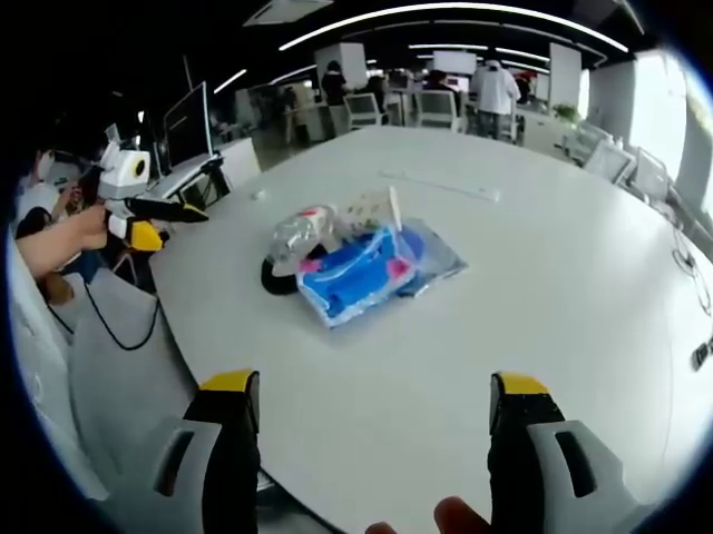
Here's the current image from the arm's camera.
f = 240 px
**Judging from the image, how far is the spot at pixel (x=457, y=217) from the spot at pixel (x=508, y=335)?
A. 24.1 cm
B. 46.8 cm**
A

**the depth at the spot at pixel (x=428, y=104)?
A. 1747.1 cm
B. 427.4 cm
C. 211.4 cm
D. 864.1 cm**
C

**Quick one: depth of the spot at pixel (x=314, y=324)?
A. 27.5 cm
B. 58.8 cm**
A

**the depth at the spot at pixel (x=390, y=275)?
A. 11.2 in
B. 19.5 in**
A

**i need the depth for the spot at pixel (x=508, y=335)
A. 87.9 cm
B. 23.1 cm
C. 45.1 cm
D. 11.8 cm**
B

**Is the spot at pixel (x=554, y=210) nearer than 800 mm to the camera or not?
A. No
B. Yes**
B

